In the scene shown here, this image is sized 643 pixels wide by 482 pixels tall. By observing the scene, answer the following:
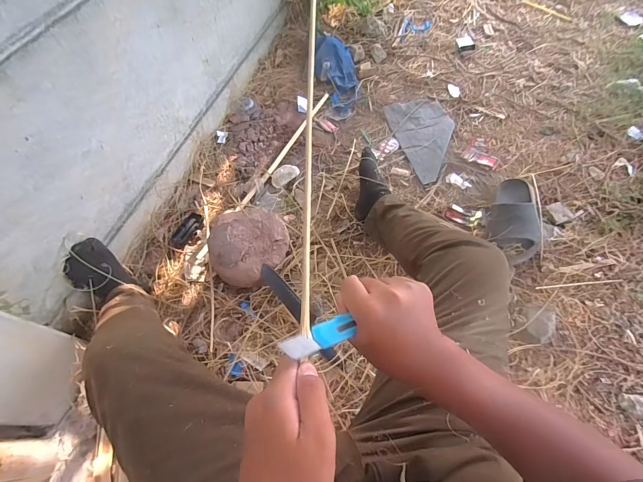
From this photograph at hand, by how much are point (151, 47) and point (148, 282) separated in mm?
617

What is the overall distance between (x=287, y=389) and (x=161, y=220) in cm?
86.4

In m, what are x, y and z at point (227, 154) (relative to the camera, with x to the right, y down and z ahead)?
(-0.325, -0.300, 1.094)

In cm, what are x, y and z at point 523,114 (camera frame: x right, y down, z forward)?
(66.6, -41.8, 103.9)

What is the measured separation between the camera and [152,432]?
14.84 inches

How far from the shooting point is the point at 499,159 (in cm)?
96.7

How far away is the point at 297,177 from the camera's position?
40.43 inches

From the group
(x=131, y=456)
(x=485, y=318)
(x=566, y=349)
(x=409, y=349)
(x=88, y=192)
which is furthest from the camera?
(x=88, y=192)

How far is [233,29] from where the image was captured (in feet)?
3.59

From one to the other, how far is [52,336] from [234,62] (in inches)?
39.85

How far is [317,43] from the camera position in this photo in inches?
48.45

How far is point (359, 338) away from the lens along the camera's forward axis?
0.30 meters

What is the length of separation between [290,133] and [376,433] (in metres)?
1.02

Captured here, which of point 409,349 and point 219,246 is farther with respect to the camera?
point 219,246

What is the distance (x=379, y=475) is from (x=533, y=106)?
1.19 m

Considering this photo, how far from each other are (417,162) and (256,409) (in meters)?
0.93

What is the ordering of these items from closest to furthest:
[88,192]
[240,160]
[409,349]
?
[409,349] < [88,192] < [240,160]

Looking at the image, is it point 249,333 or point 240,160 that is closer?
point 249,333

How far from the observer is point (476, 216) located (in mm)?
872

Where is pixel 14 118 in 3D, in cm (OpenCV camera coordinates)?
(-55.5, -22.2, 57.2)

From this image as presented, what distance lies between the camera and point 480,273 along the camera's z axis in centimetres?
50.1

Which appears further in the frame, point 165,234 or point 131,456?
point 165,234

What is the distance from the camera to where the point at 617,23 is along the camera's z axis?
3.846 feet
